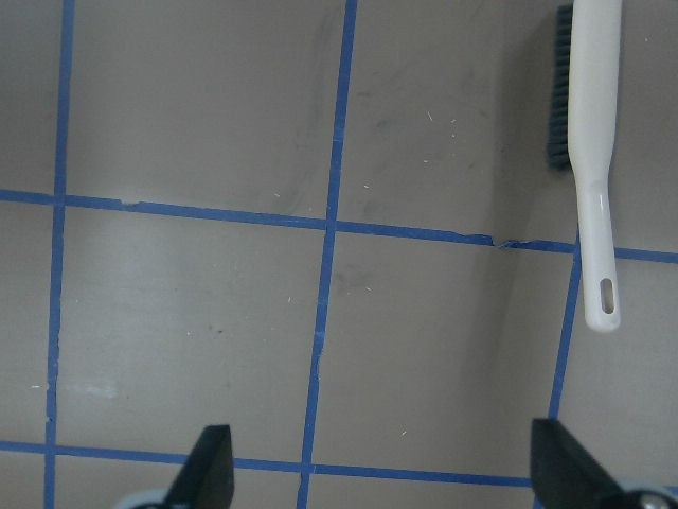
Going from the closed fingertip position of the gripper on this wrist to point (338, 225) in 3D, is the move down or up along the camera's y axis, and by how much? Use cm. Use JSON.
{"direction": "up", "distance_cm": 8.6}

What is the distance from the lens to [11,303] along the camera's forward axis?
44.9 centimetres

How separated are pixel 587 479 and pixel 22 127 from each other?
49.0cm

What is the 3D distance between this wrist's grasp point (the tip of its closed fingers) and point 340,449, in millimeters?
347

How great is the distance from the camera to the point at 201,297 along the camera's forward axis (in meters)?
0.46

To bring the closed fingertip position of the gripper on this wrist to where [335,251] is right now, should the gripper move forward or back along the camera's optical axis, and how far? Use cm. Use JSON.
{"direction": "forward", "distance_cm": 29.5}

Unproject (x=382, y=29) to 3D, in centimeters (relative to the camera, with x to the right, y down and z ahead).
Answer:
(3.7, -19.9, 43.2)

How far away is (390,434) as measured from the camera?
1.581 feet

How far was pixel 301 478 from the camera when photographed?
485 mm

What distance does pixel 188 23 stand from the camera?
1.392ft

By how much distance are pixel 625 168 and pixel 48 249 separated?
1.757ft

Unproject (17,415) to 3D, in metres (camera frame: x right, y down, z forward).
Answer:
(-0.306, 0.151, 0.464)

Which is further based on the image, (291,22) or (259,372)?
(259,372)

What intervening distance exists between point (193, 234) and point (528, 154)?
0.32m

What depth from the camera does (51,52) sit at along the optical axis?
423mm

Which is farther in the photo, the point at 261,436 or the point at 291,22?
the point at 261,436

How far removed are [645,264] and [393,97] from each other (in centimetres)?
28.9

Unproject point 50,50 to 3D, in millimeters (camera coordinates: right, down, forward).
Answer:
(-251, -178, 423)

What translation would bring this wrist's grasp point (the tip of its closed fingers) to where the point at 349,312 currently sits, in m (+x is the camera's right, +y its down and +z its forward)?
(-0.004, -0.005, 0.303)

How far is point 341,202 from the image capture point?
1.477 ft

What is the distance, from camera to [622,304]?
1.555ft

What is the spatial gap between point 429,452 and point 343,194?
0.27 meters

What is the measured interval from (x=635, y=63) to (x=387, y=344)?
342 millimetres

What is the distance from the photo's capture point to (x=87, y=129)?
0.43m
